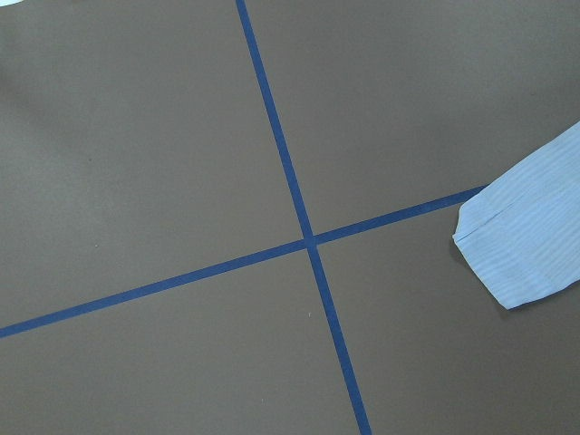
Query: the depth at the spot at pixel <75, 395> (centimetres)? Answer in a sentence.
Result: The range from the camera to the spot at pixel <75, 395> is 41.5 cm.
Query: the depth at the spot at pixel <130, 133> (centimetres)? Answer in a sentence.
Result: The range from the camera to the spot at pixel <130, 133> is 46.6 cm.
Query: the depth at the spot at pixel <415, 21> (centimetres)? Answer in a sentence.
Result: The range from the camera to the spot at pixel <415, 21> is 45.5 cm.
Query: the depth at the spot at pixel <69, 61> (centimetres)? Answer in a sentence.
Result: The range from the camera to the spot at pixel <69, 61> is 49.5 cm.
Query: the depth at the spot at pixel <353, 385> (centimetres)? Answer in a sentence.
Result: The range from the camera to the spot at pixel <353, 385> is 38.8 cm.
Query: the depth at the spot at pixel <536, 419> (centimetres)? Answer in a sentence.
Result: The range from the camera to the spot at pixel <536, 419> is 36.6 cm.
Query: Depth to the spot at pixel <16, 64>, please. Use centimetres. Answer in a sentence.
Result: The spot at pixel <16, 64> is at a depth of 50.2 cm.
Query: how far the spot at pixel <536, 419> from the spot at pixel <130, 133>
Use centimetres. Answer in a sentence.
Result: The vector from the spot at pixel <536, 419> to the spot at pixel <130, 133> has a length of 48.6 cm.
